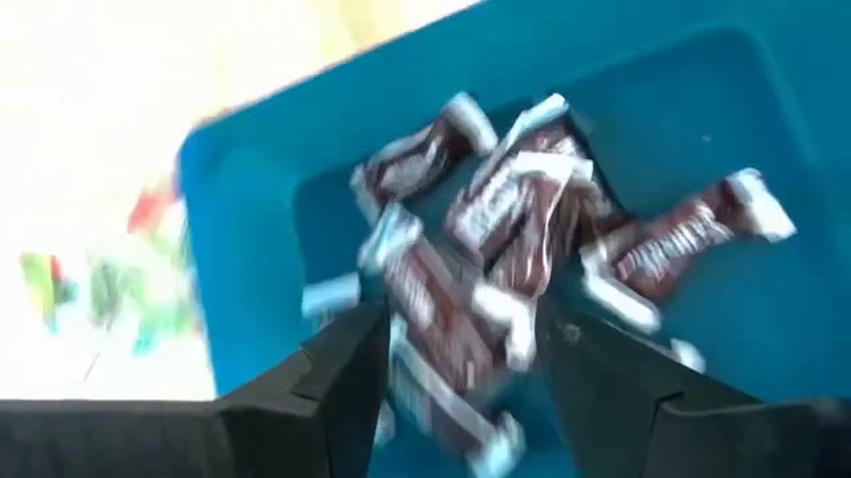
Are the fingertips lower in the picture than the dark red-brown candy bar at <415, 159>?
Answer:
Yes.
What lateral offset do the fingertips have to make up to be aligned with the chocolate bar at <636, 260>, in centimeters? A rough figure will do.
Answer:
Centering the tool tip on the chocolate bar at <636, 260> calls for a sideways translation of 7 centimeters to the right.
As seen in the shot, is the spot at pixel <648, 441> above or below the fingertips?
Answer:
In the shot, the spot at pixel <648, 441> is below the fingertips.
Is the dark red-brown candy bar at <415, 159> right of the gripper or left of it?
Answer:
From the hand's current position, the dark red-brown candy bar at <415, 159> is to the left.
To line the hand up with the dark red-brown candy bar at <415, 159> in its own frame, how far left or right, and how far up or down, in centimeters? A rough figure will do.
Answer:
The alignment correction needed for the dark red-brown candy bar at <415, 159> in the gripper's frame is 2 centimeters to the left and 2 centimeters up.
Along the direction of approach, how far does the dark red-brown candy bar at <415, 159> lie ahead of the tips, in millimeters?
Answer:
The axial distance from the jaws to the dark red-brown candy bar at <415, 159> is 108 millimeters.
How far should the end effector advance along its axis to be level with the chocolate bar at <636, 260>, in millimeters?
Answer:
The axial distance from the jaws to the chocolate bar at <636, 260> is 61 millimeters.
